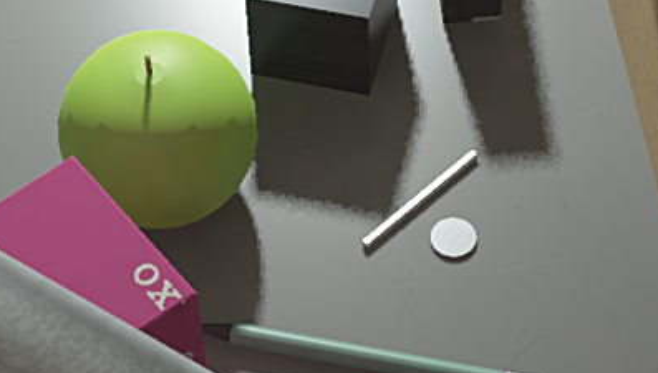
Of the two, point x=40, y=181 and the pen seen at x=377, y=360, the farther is the pen seen at x=377, y=360.
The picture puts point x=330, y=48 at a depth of 94.1 cm.
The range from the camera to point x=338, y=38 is 93.4 cm.
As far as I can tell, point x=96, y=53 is 89.6 cm from the camera.
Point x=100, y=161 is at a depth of 87.4 cm.
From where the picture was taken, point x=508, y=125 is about 95.1 cm away.
